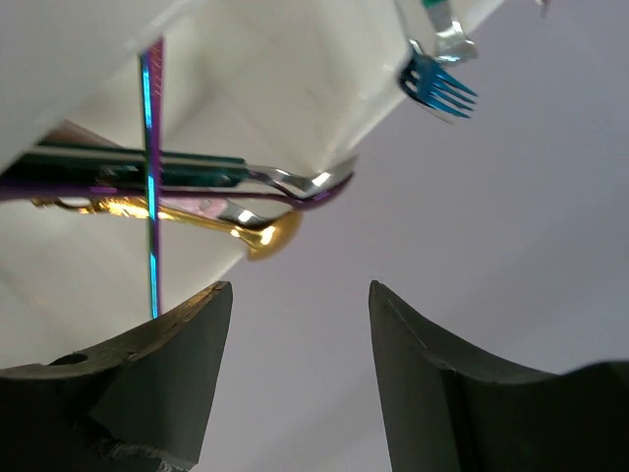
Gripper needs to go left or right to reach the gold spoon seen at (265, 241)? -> Left.
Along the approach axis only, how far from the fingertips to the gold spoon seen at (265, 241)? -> Roughly 5.1 centimeters.
